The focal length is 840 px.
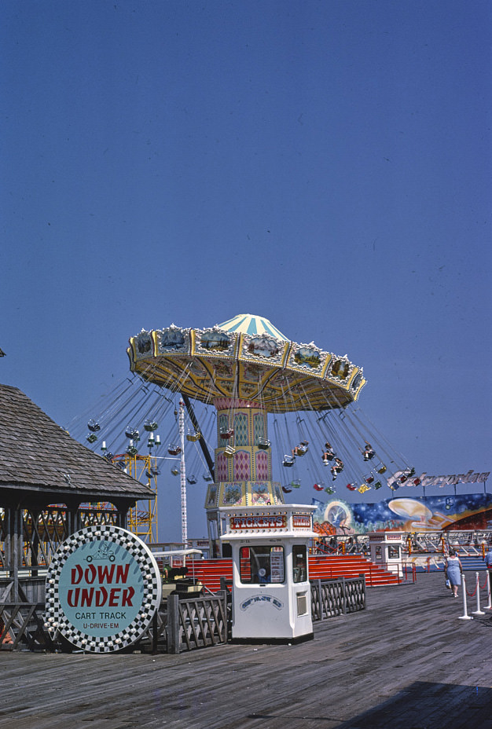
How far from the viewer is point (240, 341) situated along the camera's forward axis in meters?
34.8

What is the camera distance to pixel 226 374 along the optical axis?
36.9m

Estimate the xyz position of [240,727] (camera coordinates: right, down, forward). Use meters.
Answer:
(-0.05, 3.40, 7.84)

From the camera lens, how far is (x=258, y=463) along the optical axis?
1483 inches

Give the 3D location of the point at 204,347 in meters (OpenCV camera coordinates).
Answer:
(-1.71, -0.70, 34.69)

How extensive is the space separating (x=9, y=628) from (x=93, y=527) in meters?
2.55

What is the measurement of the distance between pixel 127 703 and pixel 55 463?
36.3 ft

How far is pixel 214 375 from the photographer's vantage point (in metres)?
36.5

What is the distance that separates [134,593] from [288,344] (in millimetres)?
22060

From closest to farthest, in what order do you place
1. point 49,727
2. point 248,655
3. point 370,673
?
point 49,727
point 370,673
point 248,655

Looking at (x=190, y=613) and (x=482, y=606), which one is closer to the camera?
(x=190, y=613)

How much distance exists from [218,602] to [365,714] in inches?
268

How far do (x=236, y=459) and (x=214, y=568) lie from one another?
21.0 ft

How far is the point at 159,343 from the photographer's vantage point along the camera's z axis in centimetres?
3509

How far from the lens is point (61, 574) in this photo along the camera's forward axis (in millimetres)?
14508

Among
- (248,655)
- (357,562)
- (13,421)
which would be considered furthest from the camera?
(357,562)

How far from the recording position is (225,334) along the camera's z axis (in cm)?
3462

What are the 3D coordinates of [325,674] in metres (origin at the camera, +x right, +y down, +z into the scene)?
(1.06, 4.10, 11.05)

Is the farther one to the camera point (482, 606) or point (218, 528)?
point (218, 528)

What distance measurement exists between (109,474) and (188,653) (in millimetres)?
8205

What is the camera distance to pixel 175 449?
35.1 metres

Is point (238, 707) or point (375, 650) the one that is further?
point (375, 650)

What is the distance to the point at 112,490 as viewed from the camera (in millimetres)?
20266
